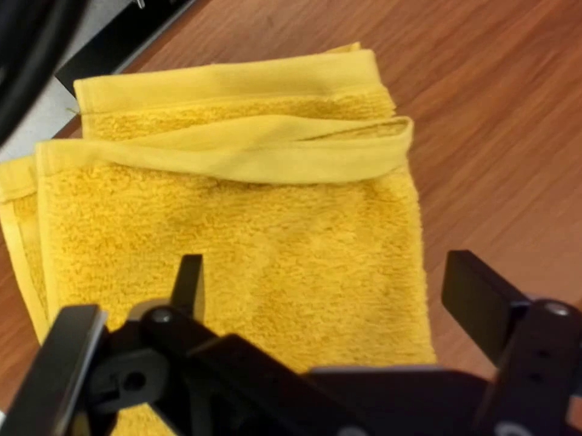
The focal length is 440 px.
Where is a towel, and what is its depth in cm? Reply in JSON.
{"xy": [249, 241], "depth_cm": 19.9}
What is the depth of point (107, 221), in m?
0.192
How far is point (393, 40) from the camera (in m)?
0.206
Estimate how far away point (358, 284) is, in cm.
20.6
